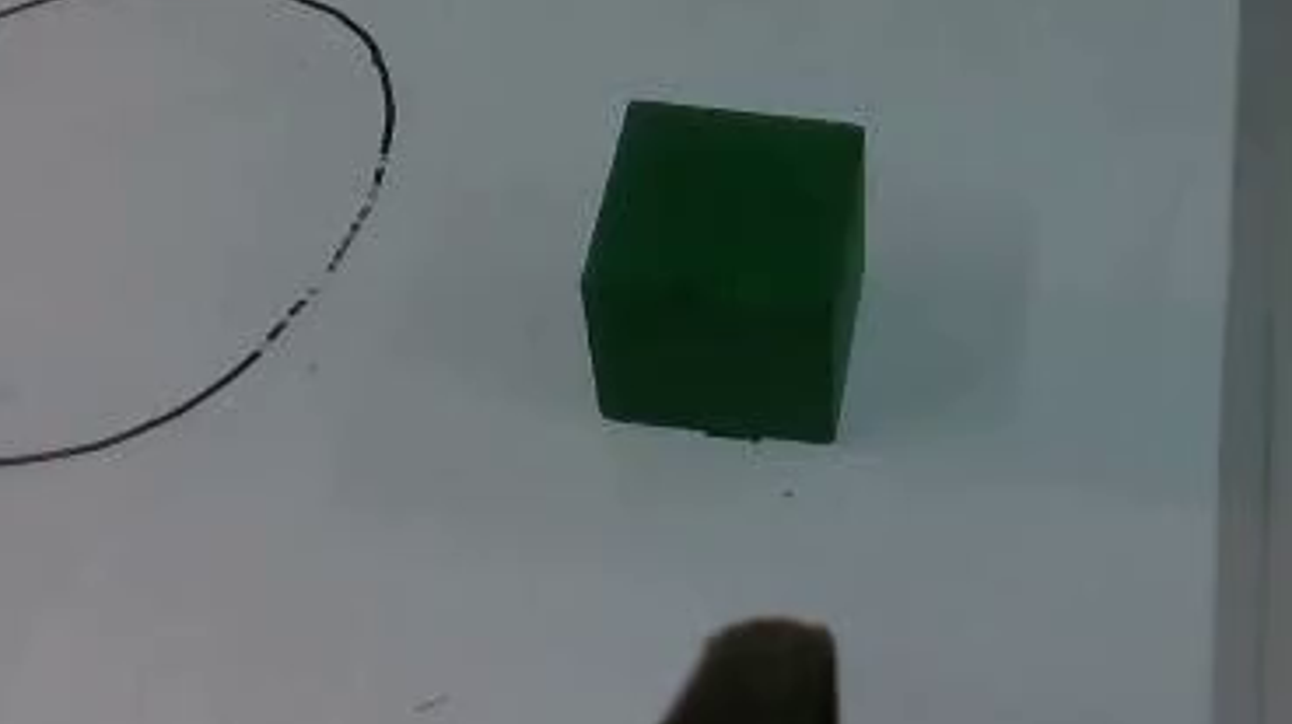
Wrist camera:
Which direction, right or left, gets the green cube near 723,253 over to the drawn circle? left
With an aperture of 3.3 centimeters, is the gripper wide enough for the green cube near 723,253? No
Which direction in the image, down or up, should the drawn circle be moved toward the green cube near 723,253? down
